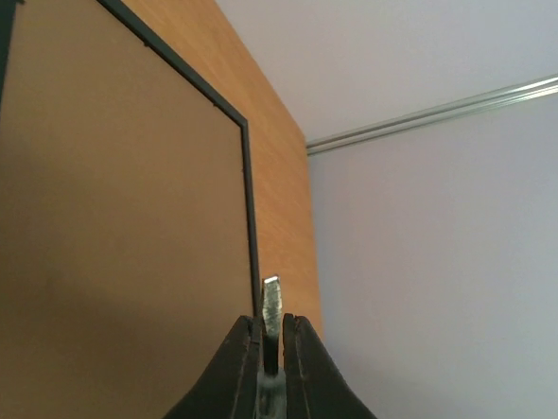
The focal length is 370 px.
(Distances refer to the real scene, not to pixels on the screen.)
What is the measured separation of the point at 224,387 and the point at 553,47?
0.868 metres

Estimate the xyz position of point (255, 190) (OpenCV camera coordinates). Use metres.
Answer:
(-0.036, -0.029, 0.574)

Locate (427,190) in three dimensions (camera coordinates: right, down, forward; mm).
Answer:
(320, -41, 805)

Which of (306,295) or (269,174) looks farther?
(306,295)

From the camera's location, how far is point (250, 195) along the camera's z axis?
19.39 inches

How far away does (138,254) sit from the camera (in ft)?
0.942

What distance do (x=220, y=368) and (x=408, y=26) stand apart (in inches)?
27.54

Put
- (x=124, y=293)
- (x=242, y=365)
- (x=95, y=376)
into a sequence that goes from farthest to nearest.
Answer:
(x=124, y=293) > (x=95, y=376) > (x=242, y=365)

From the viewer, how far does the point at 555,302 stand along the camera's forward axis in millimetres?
644

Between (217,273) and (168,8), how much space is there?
1.060ft

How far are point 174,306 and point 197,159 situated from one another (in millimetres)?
160

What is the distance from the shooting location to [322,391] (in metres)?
0.059

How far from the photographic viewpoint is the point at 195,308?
0.339 m

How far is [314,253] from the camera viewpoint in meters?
0.802

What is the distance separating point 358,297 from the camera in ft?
2.538

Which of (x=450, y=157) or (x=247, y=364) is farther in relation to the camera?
(x=450, y=157)

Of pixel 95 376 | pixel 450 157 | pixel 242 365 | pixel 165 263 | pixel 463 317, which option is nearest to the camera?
pixel 242 365

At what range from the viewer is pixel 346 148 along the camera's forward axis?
36.33 inches

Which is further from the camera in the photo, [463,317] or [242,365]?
[463,317]

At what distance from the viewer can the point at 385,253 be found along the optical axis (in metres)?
0.789

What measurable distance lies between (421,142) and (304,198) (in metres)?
0.302

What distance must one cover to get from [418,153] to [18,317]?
0.813 metres

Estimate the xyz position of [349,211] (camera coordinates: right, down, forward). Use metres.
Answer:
(0.162, 0.004, 0.858)
